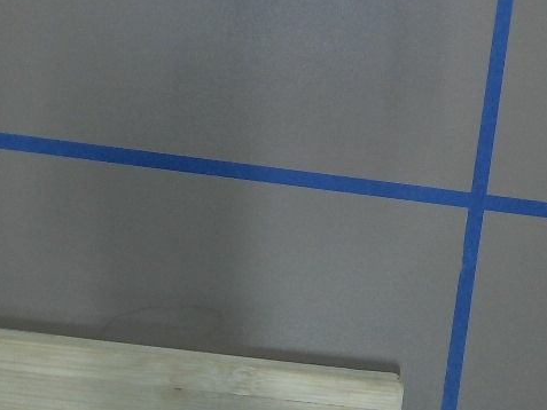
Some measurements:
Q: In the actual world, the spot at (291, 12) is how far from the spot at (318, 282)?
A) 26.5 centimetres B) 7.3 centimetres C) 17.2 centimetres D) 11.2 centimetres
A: C) 17.2 centimetres
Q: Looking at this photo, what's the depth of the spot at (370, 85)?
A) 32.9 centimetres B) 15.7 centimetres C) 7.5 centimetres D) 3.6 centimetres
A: A) 32.9 centimetres
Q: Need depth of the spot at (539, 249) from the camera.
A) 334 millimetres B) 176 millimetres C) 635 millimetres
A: A) 334 millimetres
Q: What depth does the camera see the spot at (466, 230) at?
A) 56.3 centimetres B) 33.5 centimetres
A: B) 33.5 centimetres
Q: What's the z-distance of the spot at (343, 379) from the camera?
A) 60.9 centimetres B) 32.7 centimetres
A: B) 32.7 centimetres
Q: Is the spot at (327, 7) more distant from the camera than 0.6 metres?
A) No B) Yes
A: A) No
